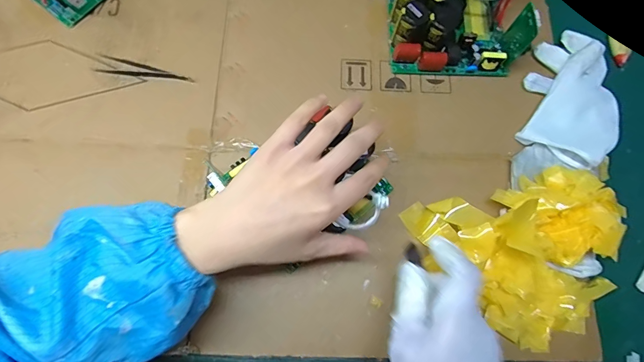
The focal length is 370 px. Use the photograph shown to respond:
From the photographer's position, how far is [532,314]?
35.7 cm

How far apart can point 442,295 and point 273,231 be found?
132 millimetres

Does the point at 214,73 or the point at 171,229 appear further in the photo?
the point at 214,73

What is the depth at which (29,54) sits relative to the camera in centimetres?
42.5

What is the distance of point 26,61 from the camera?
1.384 feet

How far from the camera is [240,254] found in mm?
258

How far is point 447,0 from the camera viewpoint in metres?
0.400

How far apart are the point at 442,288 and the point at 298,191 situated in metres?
0.129

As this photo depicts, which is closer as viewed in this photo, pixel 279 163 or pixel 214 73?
pixel 279 163

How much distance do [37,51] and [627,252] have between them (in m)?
0.695

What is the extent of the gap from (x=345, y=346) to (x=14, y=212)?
13.89 inches

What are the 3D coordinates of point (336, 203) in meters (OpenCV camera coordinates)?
(0.010, 0.016, 0.264)

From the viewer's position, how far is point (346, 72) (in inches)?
17.08

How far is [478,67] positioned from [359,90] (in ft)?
0.467

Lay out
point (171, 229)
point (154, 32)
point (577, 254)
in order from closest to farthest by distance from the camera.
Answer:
point (171, 229)
point (577, 254)
point (154, 32)

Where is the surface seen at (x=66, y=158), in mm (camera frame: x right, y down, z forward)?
(-267, -24, 390)

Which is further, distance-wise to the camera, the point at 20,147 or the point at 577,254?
the point at 20,147

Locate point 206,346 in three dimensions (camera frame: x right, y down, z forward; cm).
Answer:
(-10.6, 15.3, 34.5)

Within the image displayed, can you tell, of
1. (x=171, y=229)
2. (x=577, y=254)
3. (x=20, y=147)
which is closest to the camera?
(x=171, y=229)

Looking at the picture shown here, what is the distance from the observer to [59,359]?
0.822 feet

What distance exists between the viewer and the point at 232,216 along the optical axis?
0.846 feet

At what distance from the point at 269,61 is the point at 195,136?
126mm

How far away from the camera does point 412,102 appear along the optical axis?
42.9 cm
